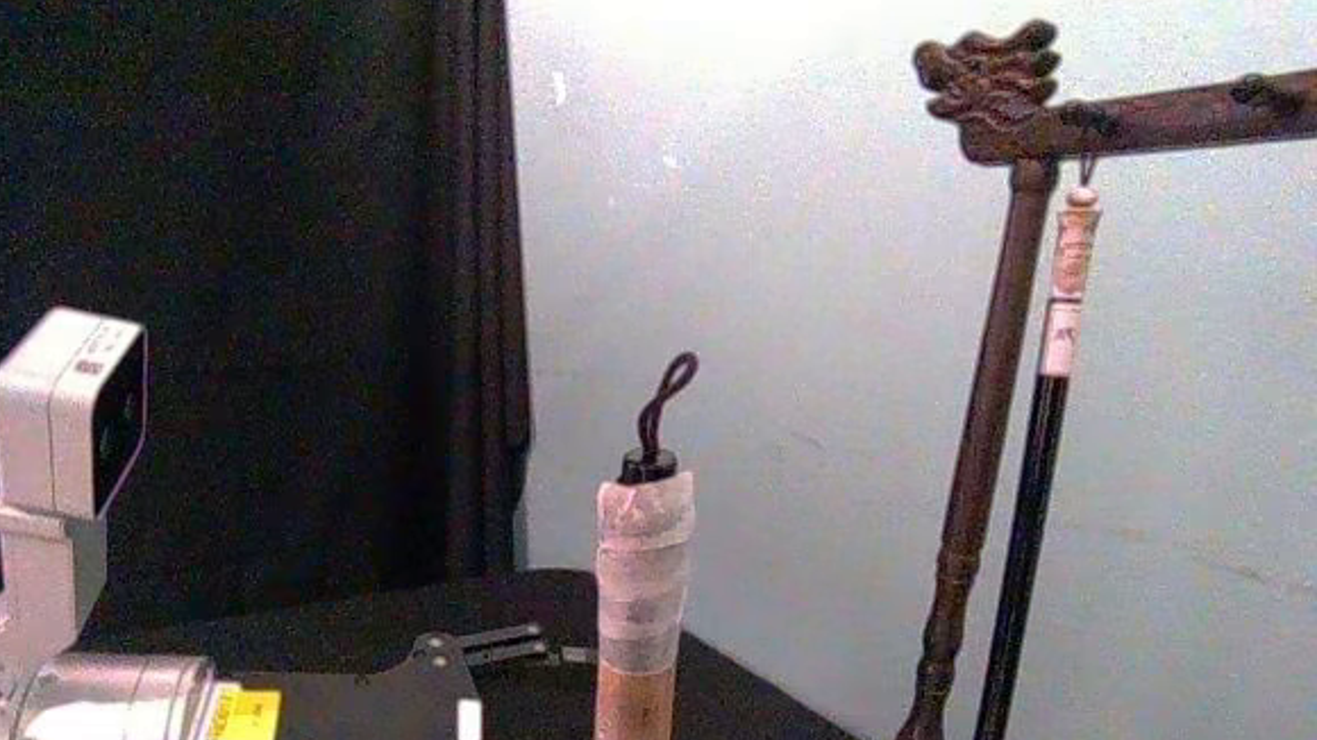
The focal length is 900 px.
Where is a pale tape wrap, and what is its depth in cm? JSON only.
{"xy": [643, 520], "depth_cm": 11.7}
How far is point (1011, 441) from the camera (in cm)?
46.2
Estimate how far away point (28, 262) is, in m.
0.744
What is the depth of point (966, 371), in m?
0.481
